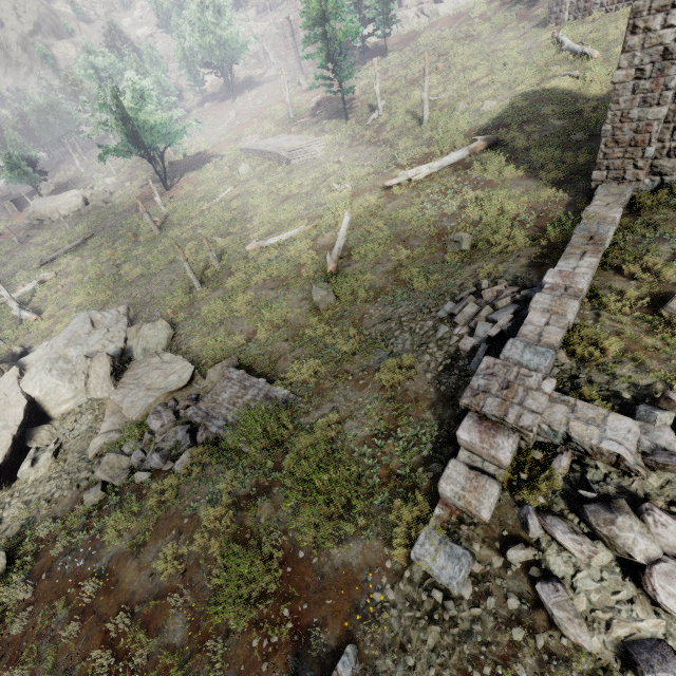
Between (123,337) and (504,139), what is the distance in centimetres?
1984

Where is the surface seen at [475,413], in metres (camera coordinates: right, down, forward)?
(2.51, 1.38, 6.16)

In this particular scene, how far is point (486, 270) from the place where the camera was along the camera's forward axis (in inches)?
418

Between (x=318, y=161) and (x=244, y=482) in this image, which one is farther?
(x=318, y=161)

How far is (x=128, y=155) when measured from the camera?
1308 inches

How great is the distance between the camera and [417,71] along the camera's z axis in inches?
1212

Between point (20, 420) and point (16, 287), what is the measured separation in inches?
898

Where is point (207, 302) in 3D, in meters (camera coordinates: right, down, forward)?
(-6.09, -1.65, 15.78)

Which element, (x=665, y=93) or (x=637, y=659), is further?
(x=665, y=93)

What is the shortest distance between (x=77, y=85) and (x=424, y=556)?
104656 mm

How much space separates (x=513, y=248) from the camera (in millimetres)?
10914

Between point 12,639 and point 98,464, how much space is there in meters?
4.30

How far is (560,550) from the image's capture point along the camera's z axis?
4.96m

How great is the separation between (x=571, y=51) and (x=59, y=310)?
36676mm

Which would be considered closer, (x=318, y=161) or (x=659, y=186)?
(x=659, y=186)

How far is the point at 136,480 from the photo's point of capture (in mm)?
9414

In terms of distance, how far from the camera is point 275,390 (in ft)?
32.6

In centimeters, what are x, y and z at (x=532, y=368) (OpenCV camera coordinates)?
(372, 57, 645)

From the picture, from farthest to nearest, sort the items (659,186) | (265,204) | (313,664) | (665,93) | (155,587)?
(265,204) → (659,186) → (665,93) → (155,587) → (313,664)

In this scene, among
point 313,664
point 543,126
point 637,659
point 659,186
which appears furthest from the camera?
point 543,126

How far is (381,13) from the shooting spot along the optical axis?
36.1 m

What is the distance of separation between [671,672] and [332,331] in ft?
31.6

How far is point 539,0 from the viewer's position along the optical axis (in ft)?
96.1
